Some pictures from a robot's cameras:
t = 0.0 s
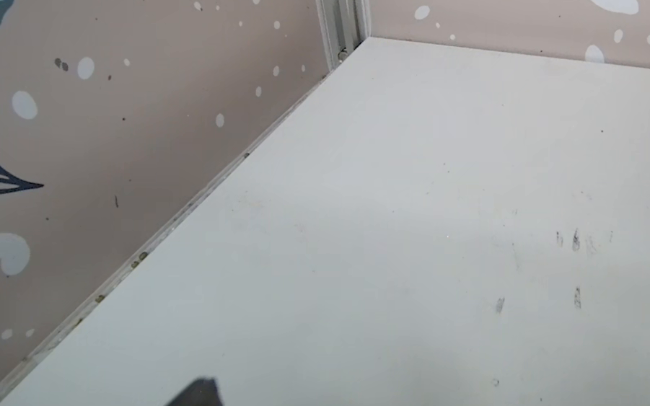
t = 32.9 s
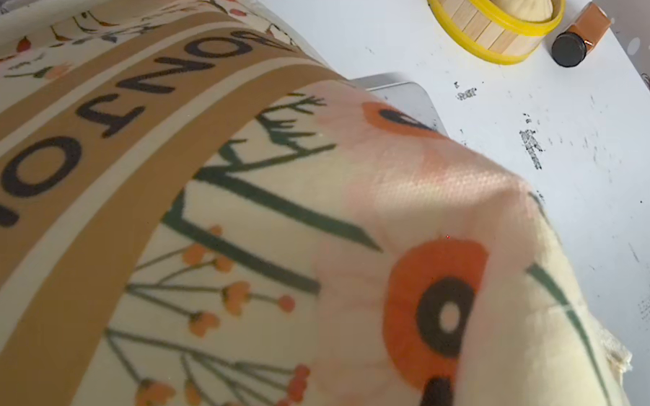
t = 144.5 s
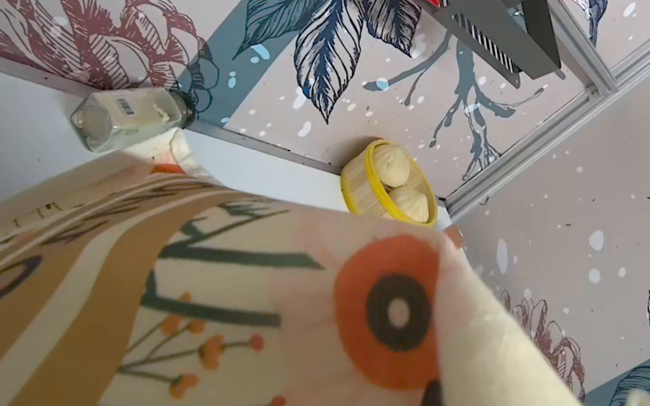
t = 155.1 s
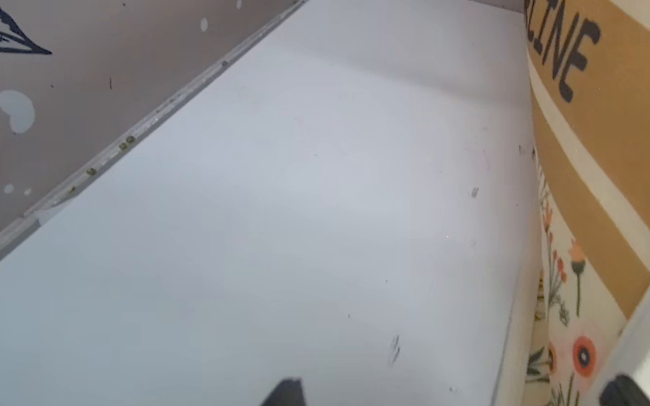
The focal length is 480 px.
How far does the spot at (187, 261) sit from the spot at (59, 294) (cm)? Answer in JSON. {"answer_cm": 5.2}
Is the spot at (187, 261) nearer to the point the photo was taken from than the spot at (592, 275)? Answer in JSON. {"answer": false}
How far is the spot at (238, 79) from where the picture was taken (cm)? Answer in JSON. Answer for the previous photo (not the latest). {"answer_cm": 65.9}
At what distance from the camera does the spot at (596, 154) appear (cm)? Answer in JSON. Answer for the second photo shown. {"answer_cm": 52.7}
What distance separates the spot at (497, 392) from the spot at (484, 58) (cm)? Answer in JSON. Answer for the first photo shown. {"answer_cm": 30.5}
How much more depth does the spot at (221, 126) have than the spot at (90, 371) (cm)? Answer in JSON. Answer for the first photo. {"answer_cm": 16.5}
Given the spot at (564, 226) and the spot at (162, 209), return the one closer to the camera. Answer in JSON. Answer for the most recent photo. {"answer": "spot at (564, 226)"}
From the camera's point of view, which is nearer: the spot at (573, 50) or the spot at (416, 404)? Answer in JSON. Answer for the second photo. {"answer": "spot at (416, 404)"}
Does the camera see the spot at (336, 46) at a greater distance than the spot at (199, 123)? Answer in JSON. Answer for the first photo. {"answer": true}
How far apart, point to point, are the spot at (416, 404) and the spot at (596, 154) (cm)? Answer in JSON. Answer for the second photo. {"answer_cm": 53.8}
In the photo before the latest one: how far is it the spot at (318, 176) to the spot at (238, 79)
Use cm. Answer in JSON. {"answer_cm": 18.9}
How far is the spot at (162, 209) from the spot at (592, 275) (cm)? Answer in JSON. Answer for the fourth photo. {"answer_cm": 22.9}
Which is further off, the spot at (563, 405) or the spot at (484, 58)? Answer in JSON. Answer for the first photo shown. {"answer": "spot at (484, 58)"}
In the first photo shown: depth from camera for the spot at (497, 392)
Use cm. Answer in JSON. {"answer_cm": 21.2}
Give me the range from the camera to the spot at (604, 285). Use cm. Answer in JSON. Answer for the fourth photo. {"answer_cm": 13.5}
